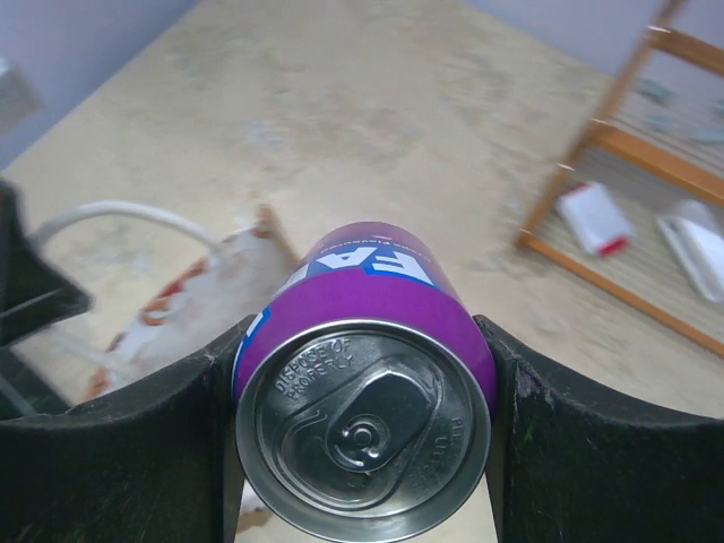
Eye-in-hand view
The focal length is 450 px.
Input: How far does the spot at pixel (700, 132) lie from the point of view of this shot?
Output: 14.1 in.
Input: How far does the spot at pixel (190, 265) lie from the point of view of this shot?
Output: 19.5 in.
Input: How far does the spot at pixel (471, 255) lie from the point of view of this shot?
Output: 19.4 in.
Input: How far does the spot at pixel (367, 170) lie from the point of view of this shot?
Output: 21.0 in.
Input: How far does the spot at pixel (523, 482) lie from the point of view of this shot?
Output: 3.6 in.
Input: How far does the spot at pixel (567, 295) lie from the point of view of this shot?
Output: 18.7 in.
